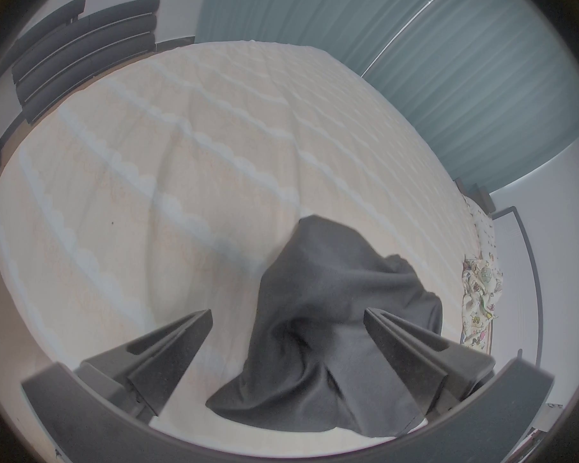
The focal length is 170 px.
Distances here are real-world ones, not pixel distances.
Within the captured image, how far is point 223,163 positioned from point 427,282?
37.1cm

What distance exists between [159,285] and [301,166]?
0.184m

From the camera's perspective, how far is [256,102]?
0.667ft

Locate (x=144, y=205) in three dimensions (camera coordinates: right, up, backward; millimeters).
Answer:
(-113, 20, -103)

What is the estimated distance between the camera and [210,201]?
130 mm

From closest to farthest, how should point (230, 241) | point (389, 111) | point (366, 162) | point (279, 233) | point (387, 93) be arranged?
point (230, 241) → point (279, 233) → point (366, 162) → point (389, 111) → point (387, 93)

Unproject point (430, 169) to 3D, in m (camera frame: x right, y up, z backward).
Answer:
(0.596, 0.261, -0.550)

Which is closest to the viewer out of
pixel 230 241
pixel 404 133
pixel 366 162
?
pixel 230 241

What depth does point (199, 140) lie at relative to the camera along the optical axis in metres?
0.144

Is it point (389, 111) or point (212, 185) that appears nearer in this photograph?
point (212, 185)

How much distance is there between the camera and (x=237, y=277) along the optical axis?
0.396ft

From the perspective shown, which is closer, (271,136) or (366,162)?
(271,136)

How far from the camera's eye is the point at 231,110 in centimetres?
18.0

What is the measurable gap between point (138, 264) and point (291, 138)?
21.3cm

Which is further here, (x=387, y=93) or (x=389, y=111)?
(x=387, y=93)

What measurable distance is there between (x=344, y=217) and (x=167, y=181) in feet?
0.612

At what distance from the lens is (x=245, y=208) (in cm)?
14.3

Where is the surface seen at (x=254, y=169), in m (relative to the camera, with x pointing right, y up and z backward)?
(-0.036, 0.063, -0.160)

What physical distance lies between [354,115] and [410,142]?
39.4 centimetres

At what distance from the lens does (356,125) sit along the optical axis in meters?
0.315

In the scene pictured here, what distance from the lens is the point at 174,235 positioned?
10.9cm

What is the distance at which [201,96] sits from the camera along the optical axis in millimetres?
167

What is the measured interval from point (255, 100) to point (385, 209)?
0.263 m
